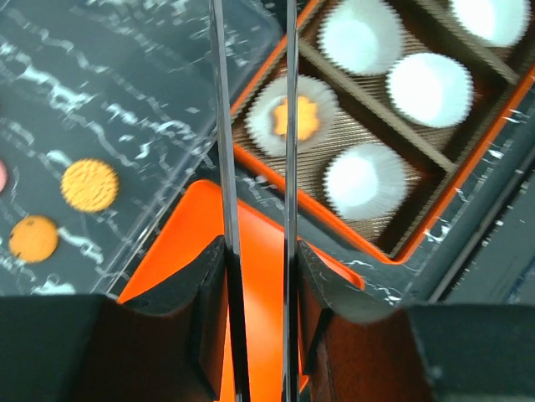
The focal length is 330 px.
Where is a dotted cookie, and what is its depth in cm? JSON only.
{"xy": [89, 182], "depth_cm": 29.5}
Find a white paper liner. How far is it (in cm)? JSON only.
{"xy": [364, 184], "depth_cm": 30.4}
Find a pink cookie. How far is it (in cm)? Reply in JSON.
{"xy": [2, 167], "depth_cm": 29.8}
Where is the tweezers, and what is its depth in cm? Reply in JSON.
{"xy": [232, 250], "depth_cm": 12.1}
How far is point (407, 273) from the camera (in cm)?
34.8
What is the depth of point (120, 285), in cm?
31.7
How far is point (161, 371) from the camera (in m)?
0.04
